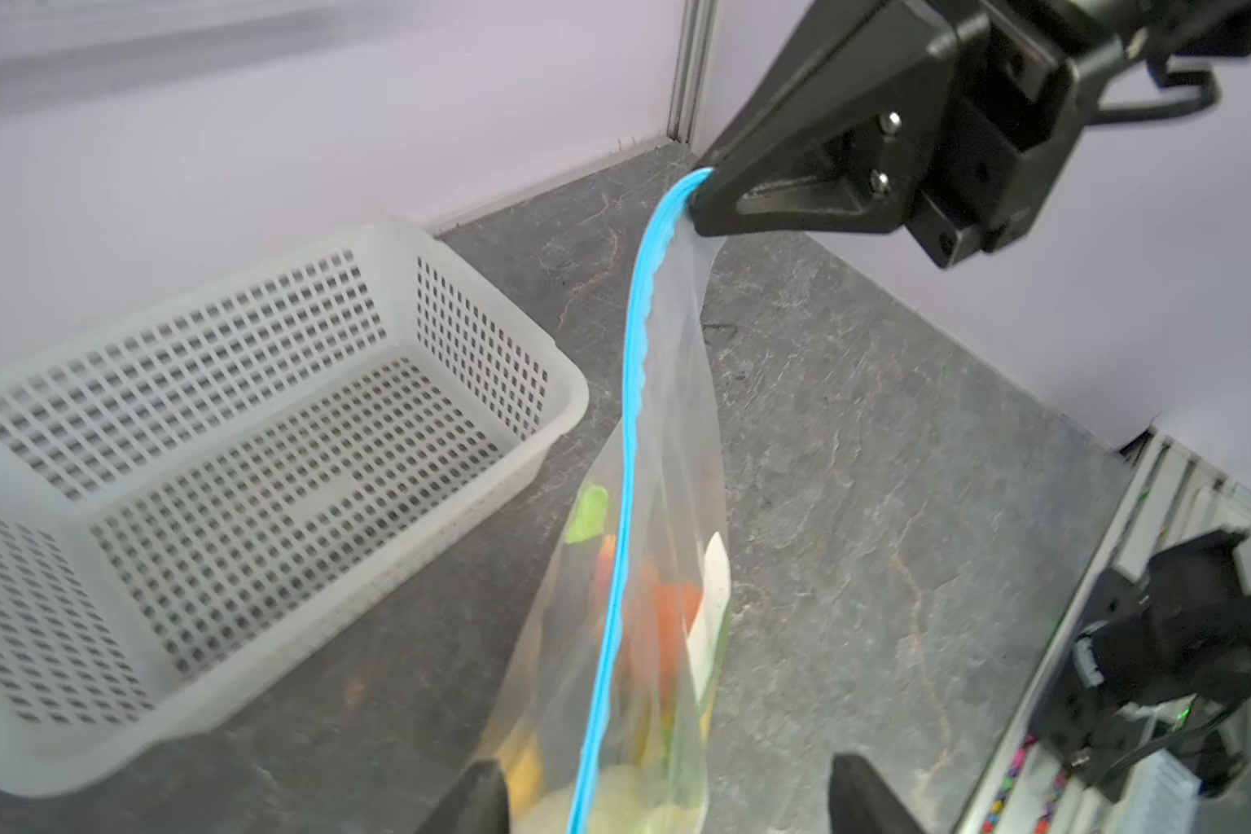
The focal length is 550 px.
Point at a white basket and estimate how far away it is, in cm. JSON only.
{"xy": [139, 514], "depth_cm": 40.0}
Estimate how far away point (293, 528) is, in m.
0.411
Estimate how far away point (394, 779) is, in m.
0.345
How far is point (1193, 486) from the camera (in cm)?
58.9
